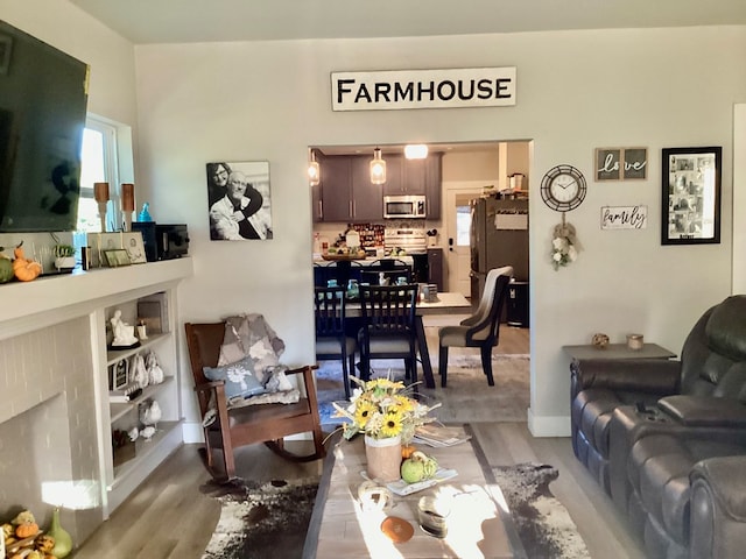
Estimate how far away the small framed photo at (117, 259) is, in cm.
312.5
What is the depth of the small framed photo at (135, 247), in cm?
333.3
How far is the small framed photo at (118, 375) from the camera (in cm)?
339.3
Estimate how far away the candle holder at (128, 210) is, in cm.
344.1
